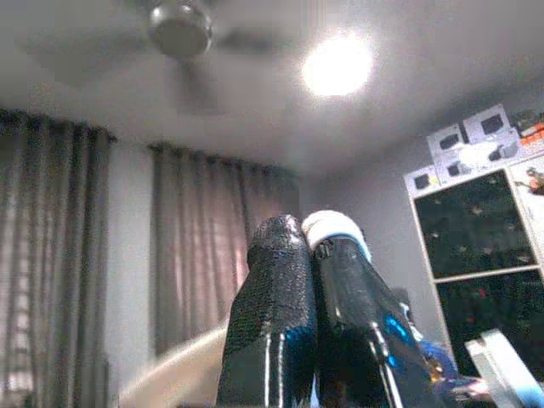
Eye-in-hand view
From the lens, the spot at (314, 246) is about 0.081 m away.
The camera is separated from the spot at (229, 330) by 0.062 m.
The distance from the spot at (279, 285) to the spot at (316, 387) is 0.020 m.
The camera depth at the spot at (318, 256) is 0.077 m.
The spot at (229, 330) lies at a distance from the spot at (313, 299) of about 0.016 m.
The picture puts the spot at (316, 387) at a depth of 0.063 m.
